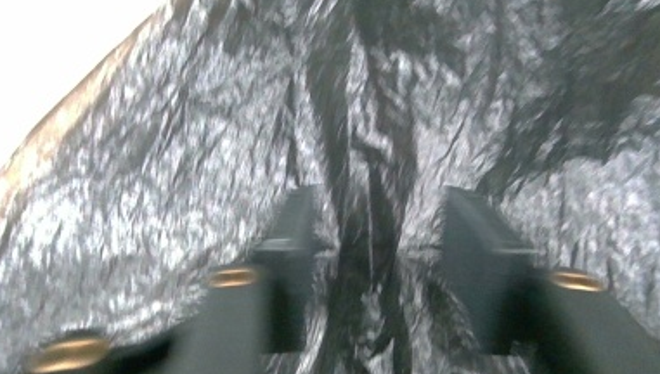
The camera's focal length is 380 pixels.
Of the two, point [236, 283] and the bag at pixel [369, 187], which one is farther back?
bag at pixel [369, 187]

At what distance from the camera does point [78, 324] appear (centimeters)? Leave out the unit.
11.1

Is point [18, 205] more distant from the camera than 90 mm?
Yes.

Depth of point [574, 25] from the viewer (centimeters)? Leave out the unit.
16.1

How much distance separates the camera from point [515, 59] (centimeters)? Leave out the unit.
15.5

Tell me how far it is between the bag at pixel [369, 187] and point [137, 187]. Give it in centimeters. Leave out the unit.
8.5

